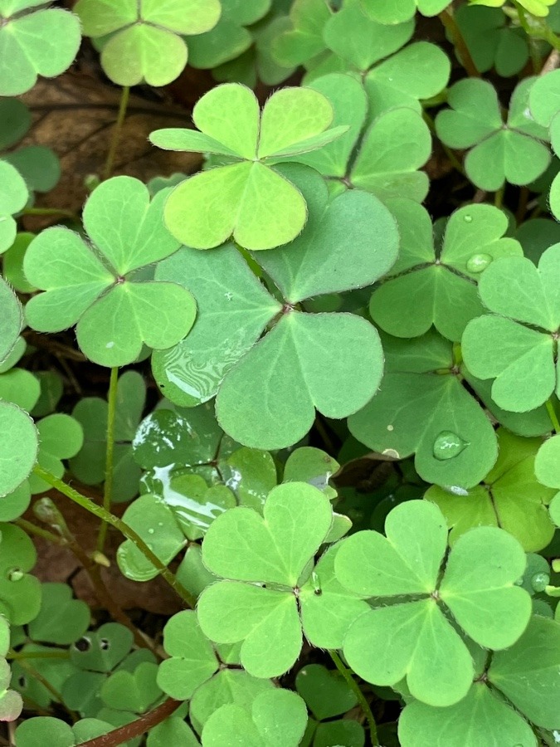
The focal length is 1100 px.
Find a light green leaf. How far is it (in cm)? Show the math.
Position in the image: (269, 537)
Edge pixels: (206, 565), (330, 507)
Size in the image = sqrt((330 - 206)**2 + (565 - 507)**2) = 137 px
True size ~ 1.5 cm
Distance = focal length * true size / size in the image = 1100 * 1.5 / 137 = 12.0 cm
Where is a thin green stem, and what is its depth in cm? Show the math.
Position in the image: (109, 454)
Edge pixels: (100, 552), (115, 368)
Size in the image = sqrt((115 - 100)**2 + (552 - 368)**2) = 185 px
True size ~ 2.5 cm
Distance = focal length * true size / size in the image = 1100 * 2.5 / 185 = 14.9 cm
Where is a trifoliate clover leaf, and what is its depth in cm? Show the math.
Position in the image: (295, 334)
Edge pixels: (218, 419), (370, 195)
Size in the image = sqrt((370 - 218)**2 + (419 - 195)**2) = 271 px
True size ~ 3.2 cm
Distance = focal length * true size / size in the image = 1100 * 3.2 / 271 = 13.0 cm
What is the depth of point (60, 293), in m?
0.137
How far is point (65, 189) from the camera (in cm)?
19.1
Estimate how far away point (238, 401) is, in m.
0.126
